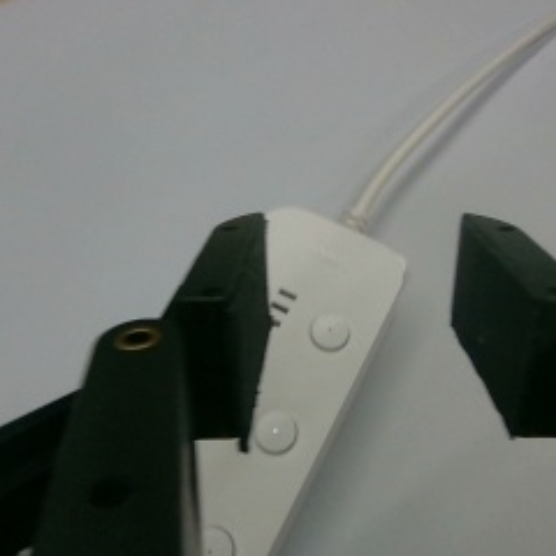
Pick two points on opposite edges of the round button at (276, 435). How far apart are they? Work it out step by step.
Physical span ≈ 1.3 cm
Edge pixels: (276, 413), (276, 452)
Span in pixels = 452 − 413 = 39 px
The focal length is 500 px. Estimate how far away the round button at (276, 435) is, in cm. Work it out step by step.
Depth = focal length × physical span / span in pixels = 500 × 1.3 / 39 = 16.7 cm
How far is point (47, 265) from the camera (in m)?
0.243
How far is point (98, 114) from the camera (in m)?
0.290
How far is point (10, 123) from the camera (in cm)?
28.6
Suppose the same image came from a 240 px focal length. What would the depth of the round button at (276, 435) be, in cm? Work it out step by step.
Depth = focal length × physical span / span in pixels = 240 × 1.3 / 39 = 8.0 cm
